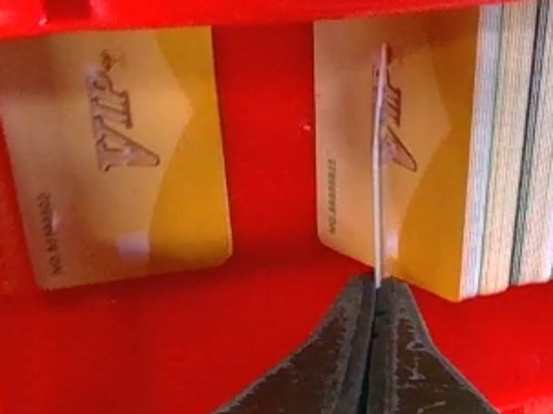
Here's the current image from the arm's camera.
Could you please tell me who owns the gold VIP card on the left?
I can't tell who owns the card from this photo.
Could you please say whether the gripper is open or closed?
Closed, on a thin card
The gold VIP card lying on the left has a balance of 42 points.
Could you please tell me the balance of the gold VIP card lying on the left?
42 points
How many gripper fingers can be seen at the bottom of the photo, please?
Two fingers
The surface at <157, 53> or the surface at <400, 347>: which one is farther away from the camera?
the surface at <157, 53>
